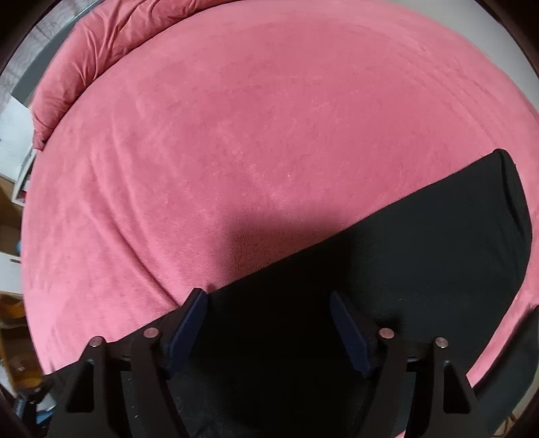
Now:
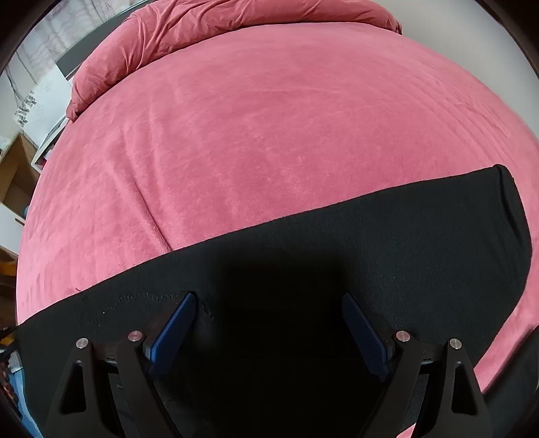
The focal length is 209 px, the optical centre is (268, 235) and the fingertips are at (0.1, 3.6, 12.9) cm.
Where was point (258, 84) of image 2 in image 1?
[225, 79]
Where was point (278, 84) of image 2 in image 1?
[249, 76]
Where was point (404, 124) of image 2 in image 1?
[399, 110]
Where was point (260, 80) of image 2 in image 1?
[227, 74]
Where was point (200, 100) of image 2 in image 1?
[164, 110]
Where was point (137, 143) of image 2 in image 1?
[108, 176]
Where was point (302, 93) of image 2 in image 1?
[277, 84]
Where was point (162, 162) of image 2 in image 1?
[139, 200]
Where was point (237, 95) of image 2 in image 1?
[204, 98]
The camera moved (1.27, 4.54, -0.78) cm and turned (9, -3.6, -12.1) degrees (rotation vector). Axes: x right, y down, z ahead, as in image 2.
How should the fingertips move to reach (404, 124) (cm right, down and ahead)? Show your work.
Match in image 1: (399, 110)
Lens distortion: too large to triangulate
Depth ≈ 15.3 cm
Right of the camera ≈ 13.6 cm
Down from the camera ≈ -11.1 cm
Offset = (right, down, depth) - fingertips = (13.6, -11.1, 15.3) - (0.1, 3.6, 12.9) = (13.5, -14.7, 2.4) cm
Between the fingers? no
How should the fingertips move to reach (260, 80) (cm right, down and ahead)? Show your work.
Match in image 1: (227, 74)
Lens distortion: large, but it has little effect on this depth
Without the rotation = (227, 74) rotated by (-9, 3.6, 12.1) degrees = (271, 118)
Disparity in y = 118 - 80 = 38 px
Pixels from centre = 118 - 235 = -117 px
Depth = (focal length * move down - pixels from centre * move ahead) / disparity = (209 * 4.54 - (-117) * (-0.78)) / 38 = (948.86 - 91.26) / 38 = 857.6 / 38 = 22.6 cm
Right of the camera ≈ -1.1 cm
Down from the camera ≈ -21.0 cm
Offset = (right, down, depth) - fingertips = (-1.1, -21.0, 22.6) - (0.1, 3.6, 12.9) = (-1.2, -24.6, 9.7) cm
Between the fingers? no
